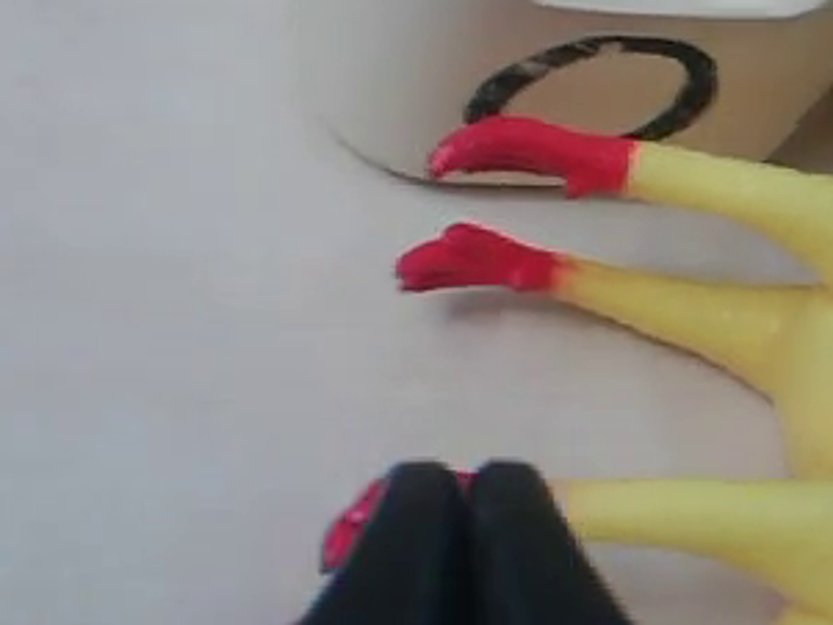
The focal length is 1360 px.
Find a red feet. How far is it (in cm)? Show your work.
Pixel: (588, 161)
Opposite edges: (443, 143), (630, 167)
Size in the image = √((630 - 443)² + (167 - 143)²) = 189 px
Actual size ≈ 4.4 cm
Depth = focal length · actual size / size in the image = 1360 · 4.4 / 189 = 31.7 cm
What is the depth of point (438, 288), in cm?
35.6
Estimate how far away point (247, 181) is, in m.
0.388
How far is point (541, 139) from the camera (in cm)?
31.7
